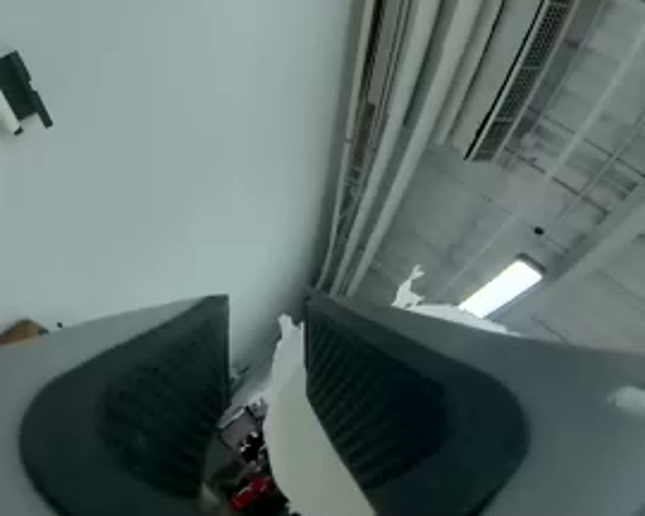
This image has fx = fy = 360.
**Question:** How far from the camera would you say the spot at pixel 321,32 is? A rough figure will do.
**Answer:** About 142 cm

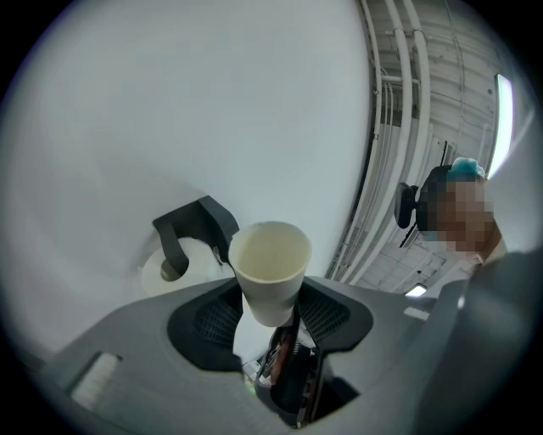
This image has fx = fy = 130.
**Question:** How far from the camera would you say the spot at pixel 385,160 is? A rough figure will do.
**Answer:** About 102 cm

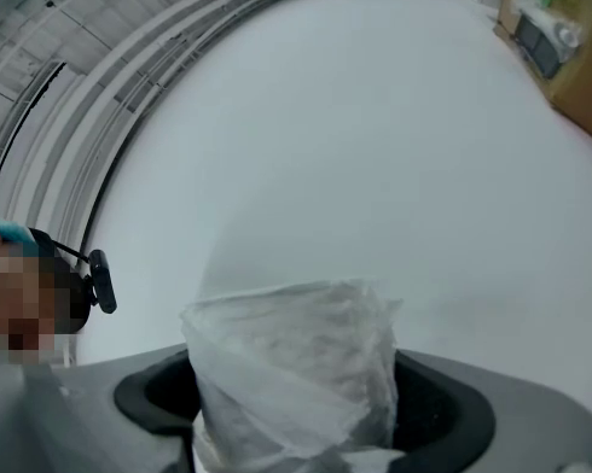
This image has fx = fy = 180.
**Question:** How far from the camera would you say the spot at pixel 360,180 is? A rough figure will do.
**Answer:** About 28 cm

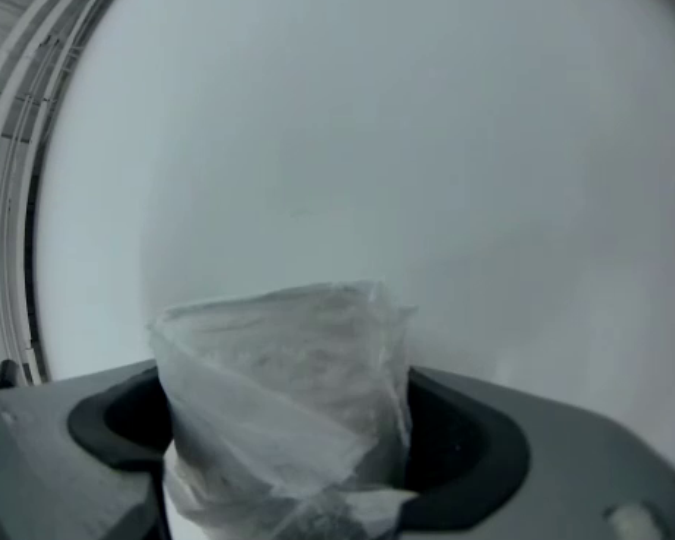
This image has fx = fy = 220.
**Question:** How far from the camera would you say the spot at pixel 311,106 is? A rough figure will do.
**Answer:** About 18 cm

